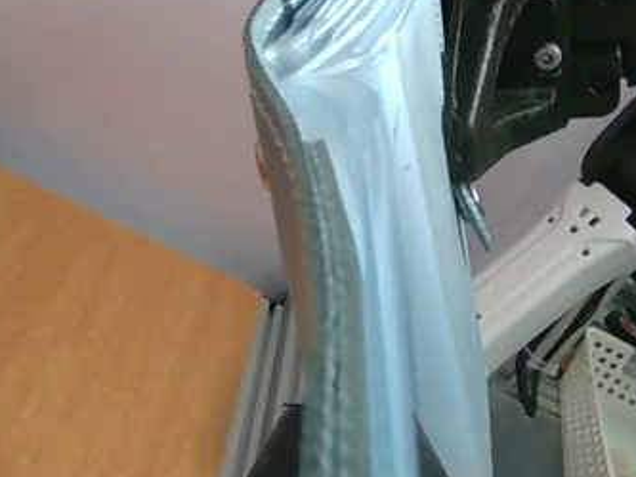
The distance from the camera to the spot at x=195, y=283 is 75.5 centimeters.
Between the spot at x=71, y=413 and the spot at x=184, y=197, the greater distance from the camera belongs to the spot at x=184, y=197.
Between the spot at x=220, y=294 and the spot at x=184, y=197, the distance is 11.9 centimeters.
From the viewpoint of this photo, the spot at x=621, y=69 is 20.3 centimeters away.
